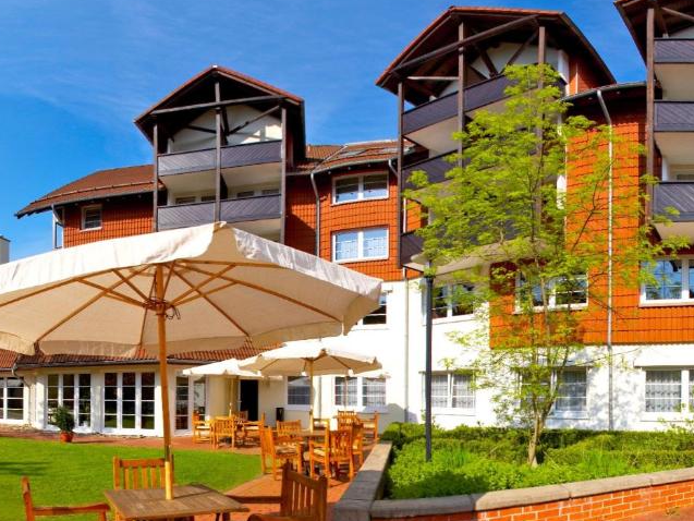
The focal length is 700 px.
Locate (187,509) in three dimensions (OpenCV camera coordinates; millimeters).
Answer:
(-1137, 1778, 4953)

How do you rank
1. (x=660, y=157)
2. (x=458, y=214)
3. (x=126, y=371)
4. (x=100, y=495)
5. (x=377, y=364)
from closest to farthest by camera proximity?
(x=100, y=495) → (x=458, y=214) → (x=377, y=364) → (x=660, y=157) → (x=126, y=371)

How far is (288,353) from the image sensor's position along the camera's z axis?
47.8 ft

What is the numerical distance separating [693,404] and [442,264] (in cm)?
815

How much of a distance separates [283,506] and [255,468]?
8.47 m

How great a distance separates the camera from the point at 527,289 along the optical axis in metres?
13.3

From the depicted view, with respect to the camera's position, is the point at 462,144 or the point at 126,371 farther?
the point at 126,371

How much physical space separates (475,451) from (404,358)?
8.97 meters

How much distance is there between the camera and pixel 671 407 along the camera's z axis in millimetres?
18242

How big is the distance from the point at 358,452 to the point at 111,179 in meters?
22.7

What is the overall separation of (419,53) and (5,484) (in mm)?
17380

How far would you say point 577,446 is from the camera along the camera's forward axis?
14.2 m

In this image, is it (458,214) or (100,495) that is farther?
(458,214)

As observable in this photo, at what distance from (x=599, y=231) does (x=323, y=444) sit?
21.6 feet

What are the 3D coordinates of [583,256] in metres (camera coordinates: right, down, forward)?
(4.14, -0.06, 12.46)

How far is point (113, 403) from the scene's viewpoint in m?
25.8

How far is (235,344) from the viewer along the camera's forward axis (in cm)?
726

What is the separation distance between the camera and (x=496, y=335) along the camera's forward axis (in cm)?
1511

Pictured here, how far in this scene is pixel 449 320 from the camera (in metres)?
21.9

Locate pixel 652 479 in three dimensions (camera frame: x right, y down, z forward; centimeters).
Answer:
(374, 268, 864)

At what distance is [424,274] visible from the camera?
12.9m

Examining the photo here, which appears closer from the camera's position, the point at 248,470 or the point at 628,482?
the point at 628,482

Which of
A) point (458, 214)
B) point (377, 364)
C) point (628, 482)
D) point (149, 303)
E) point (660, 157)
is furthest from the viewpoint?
point (660, 157)
